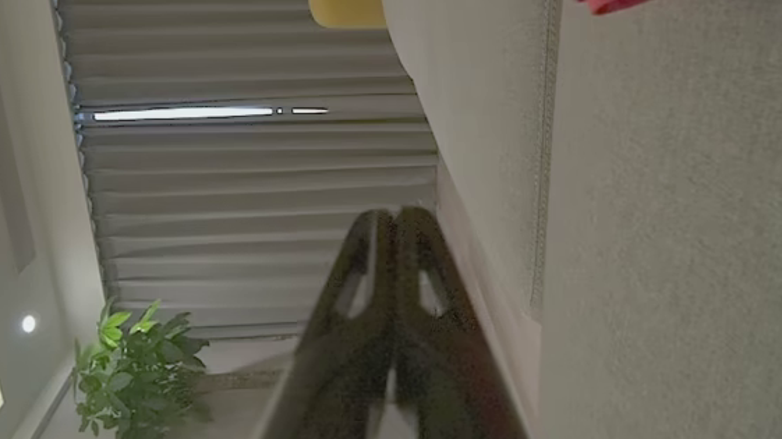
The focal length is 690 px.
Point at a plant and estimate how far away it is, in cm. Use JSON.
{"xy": [141, 368], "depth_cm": 337.2}
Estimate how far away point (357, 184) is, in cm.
398.6
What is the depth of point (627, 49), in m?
0.273
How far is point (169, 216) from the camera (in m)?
4.005
